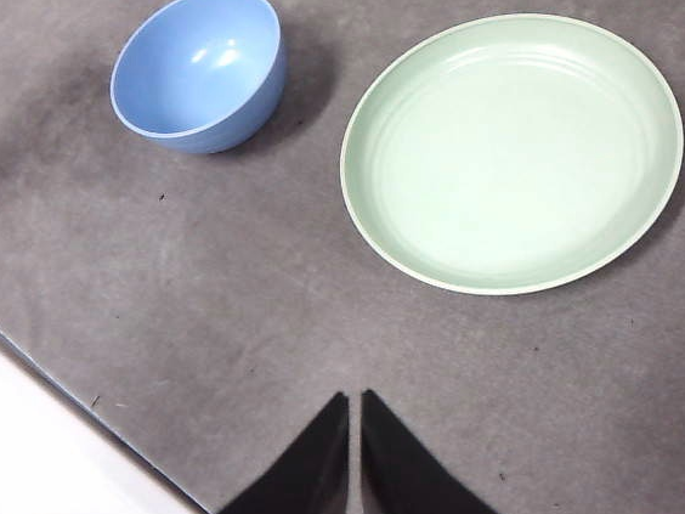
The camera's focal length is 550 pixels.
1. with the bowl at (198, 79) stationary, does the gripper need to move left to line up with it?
yes
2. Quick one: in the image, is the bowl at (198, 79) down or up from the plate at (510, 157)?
up
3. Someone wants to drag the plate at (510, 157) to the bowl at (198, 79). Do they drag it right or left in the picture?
left
